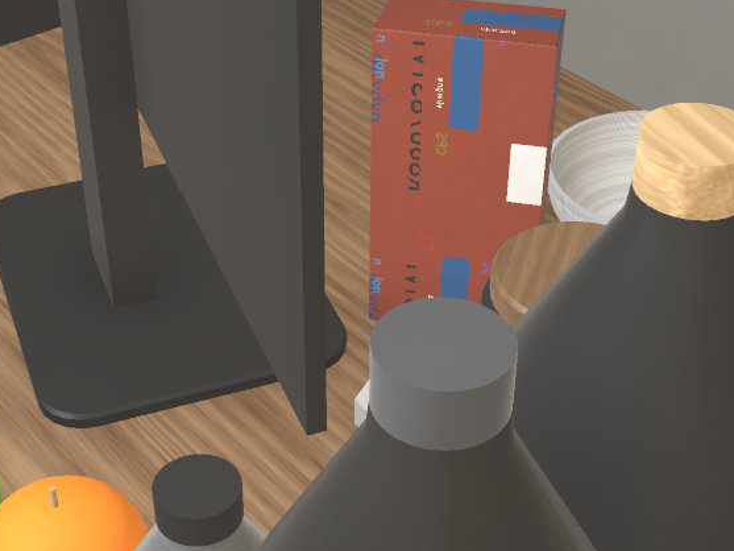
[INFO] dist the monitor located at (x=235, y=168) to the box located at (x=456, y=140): 19.2 cm
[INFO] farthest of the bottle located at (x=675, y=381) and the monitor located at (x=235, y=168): the monitor
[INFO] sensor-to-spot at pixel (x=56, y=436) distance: 71.0 cm
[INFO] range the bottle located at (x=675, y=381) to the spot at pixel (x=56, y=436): 42.6 cm
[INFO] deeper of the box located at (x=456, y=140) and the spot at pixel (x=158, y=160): the spot at pixel (x=158, y=160)
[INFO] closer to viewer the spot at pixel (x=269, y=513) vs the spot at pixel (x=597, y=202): the spot at pixel (x=269, y=513)
